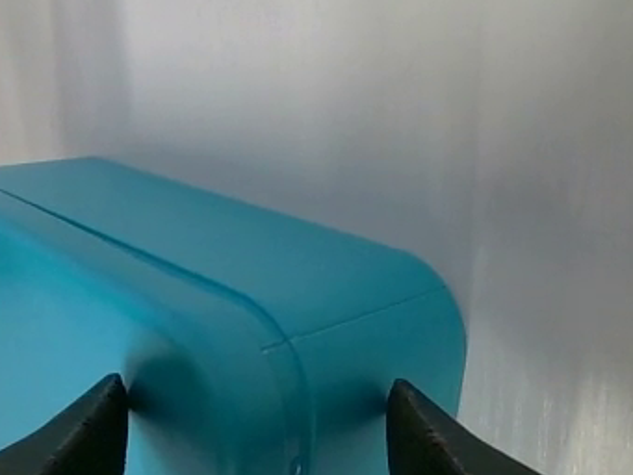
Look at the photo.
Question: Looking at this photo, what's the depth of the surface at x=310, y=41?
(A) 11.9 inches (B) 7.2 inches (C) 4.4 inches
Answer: B

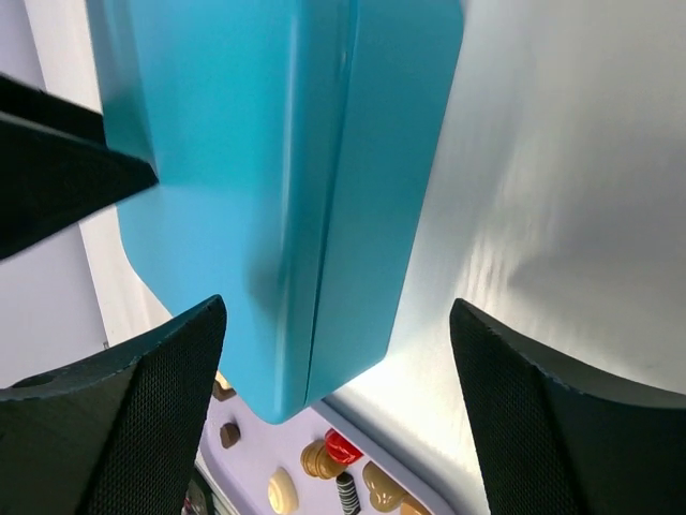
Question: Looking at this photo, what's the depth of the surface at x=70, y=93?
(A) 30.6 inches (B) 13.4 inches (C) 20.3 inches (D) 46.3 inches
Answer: C

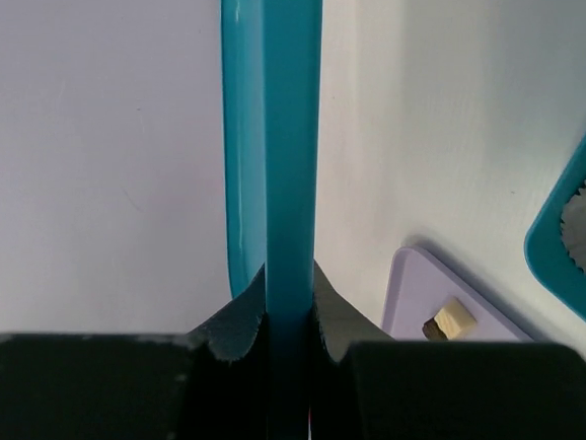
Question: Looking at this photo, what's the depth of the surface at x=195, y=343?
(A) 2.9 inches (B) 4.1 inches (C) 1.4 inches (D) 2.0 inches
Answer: C

